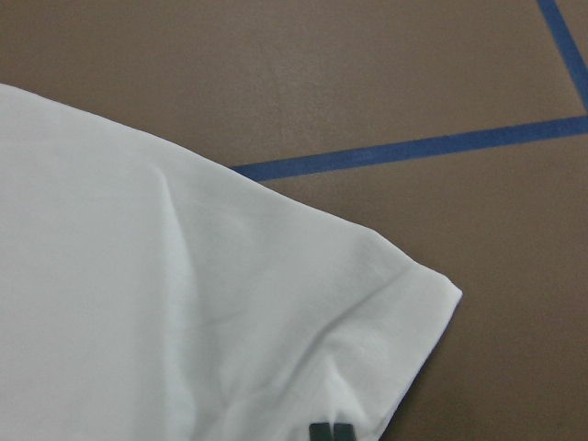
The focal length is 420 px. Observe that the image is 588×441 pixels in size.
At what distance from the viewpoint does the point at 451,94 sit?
0.222 meters

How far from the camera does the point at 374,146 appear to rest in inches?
8.42

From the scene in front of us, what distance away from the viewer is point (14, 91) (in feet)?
0.784

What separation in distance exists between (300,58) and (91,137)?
4.75 inches

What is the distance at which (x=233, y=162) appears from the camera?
0.215 metres

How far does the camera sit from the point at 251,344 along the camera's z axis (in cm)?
18.1

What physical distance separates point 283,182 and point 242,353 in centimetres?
8.2

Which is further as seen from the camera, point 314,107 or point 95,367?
point 314,107

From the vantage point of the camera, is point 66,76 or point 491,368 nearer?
point 491,368

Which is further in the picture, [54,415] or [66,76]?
[66,76]

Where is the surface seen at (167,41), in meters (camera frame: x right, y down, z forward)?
(-0.074, -0.103, 0.246)

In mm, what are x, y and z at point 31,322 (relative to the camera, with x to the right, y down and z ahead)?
(-119, 47, 192)

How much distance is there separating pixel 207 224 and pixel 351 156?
0.079 m

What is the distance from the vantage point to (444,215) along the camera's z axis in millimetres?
199

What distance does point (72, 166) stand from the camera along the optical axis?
0.219m

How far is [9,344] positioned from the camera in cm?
18.9

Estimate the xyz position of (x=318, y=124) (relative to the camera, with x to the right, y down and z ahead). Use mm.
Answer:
(12, -49, 220)

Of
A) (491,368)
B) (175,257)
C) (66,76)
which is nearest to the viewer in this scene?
(491,368)

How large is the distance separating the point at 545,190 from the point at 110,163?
0.214 m

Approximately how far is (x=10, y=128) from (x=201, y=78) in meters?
0.107

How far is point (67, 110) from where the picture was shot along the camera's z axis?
0.232m

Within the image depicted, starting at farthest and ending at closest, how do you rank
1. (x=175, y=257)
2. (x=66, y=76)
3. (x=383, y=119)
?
(x=66, y=76), (x=383, y=119), (x=175, y=257)

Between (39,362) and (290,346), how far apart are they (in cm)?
11.1
